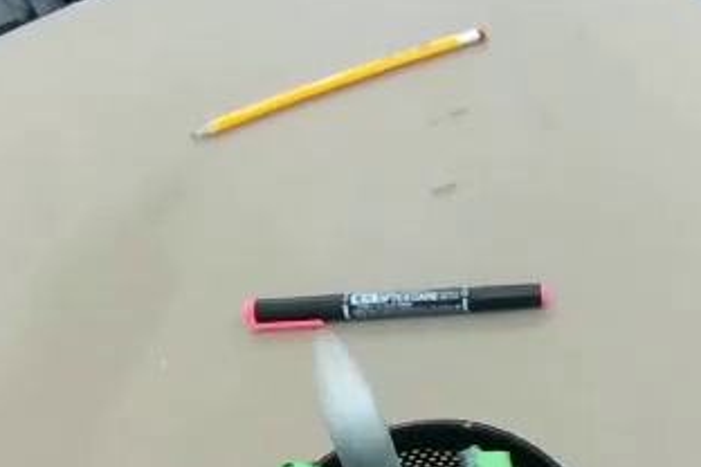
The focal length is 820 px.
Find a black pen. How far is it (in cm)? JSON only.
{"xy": [306, 310], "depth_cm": 35.2}
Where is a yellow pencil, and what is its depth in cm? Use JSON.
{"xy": [466, 39], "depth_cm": 45.8}
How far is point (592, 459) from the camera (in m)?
0.29
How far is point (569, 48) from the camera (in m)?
0.44
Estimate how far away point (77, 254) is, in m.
0.43
